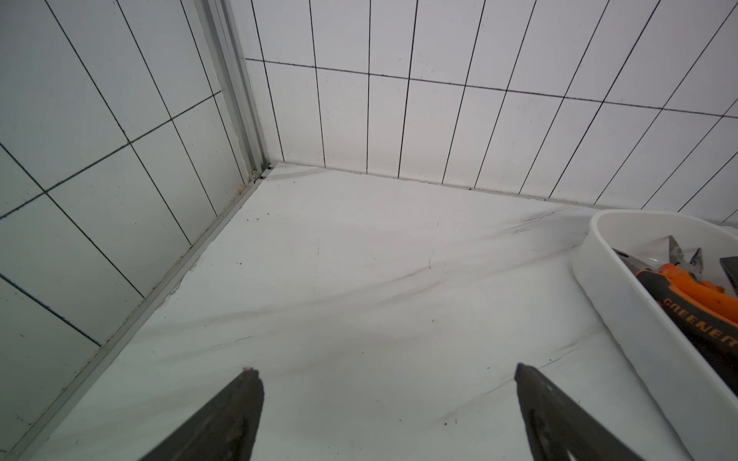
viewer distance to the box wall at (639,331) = 23 centimeters
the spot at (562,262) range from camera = 32 centimeters
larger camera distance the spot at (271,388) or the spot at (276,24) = The spot at (276,24)
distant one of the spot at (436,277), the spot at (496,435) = The spot at (436,277)
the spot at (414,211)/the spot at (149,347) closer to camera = The spot at (149,347)
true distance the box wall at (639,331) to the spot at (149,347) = 43 centimeters
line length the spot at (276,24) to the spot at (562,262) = 47 centimeters
